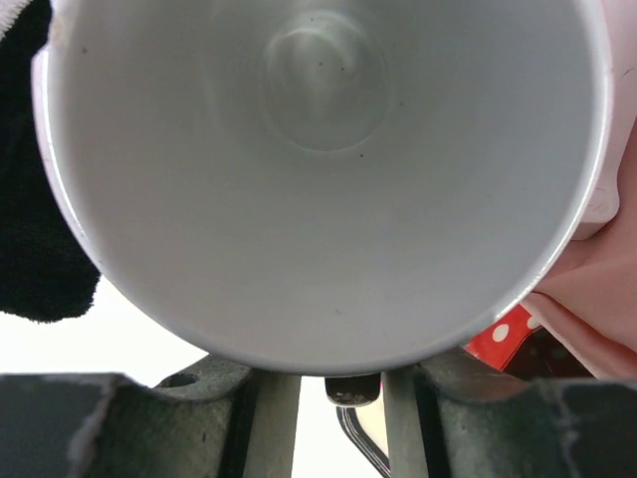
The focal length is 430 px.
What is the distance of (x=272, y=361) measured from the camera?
0.078 meters

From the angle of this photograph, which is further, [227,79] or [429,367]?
[227,79]

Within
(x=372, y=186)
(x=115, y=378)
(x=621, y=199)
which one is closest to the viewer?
(x=115, y=378)

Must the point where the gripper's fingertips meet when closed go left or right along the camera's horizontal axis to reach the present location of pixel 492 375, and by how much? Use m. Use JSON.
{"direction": "right", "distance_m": 0.022}

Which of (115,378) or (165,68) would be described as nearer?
(115,378)

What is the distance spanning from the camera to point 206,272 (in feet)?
0.278

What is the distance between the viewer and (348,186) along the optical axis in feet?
0.407

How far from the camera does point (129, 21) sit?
0.222 ft

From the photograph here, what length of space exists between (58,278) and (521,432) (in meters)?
0.168

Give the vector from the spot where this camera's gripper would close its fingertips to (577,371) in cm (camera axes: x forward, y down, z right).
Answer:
(5.2, 4.6, 11.9)

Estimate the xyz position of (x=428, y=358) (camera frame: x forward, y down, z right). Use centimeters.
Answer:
(8.0, 2.3, 2.1)

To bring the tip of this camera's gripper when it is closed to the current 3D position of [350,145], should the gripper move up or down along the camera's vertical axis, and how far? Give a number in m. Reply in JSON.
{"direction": "up", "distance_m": 0.050}

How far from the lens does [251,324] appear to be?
3.23 inches

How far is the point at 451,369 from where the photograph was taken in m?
0.075

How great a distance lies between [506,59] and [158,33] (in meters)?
0.061

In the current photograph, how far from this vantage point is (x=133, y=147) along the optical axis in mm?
77

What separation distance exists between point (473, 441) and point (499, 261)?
1.45 inches

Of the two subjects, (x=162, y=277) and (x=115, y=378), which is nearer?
(x=115, y=378)

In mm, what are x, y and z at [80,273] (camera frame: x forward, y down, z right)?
(164, 13, -88)

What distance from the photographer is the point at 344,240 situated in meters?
0.105

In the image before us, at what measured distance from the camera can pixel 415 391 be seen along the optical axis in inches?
2.94

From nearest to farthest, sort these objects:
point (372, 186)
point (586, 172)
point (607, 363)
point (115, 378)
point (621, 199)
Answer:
1. point (115, 378)
2. point (586, 172)
3. point (607, 363)
4. point (372, 186)
5. point (621, 199)

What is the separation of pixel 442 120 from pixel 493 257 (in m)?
0.040

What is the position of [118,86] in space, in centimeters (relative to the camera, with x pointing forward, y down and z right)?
(7.1, -2.4, -3.2)

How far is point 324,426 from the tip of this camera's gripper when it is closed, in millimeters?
108

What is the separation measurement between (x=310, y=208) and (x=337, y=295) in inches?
1.26
